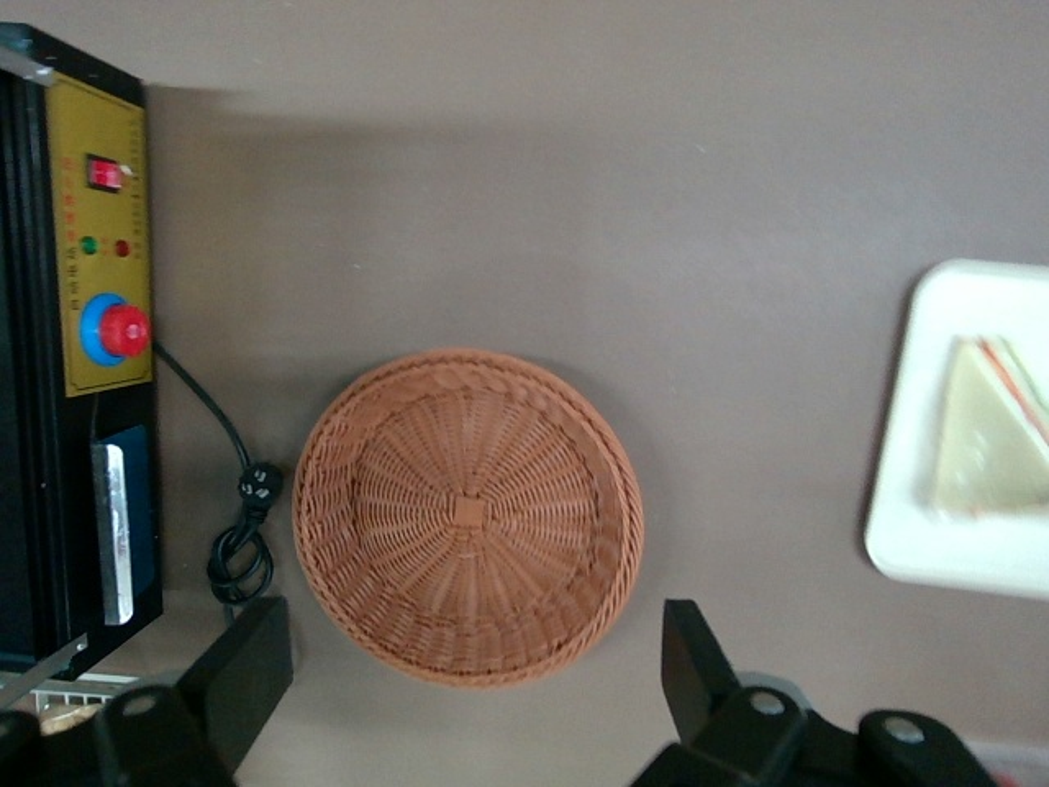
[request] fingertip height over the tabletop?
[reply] 0.391 metres
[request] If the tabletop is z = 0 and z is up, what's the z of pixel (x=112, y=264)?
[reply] 0.064 metres
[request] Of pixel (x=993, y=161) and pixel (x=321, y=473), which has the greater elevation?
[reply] pixel (x=321, y=473)
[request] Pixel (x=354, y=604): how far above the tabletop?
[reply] 0.043 metres
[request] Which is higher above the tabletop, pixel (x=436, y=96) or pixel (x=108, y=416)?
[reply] pixel (x=108, y=416)
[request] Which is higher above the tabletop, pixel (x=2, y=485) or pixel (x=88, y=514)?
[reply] pixel (x=2, y=485)
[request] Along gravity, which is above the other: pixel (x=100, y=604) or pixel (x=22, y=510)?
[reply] pixel (x=22, y=510)
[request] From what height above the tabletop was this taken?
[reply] 0.541 metres
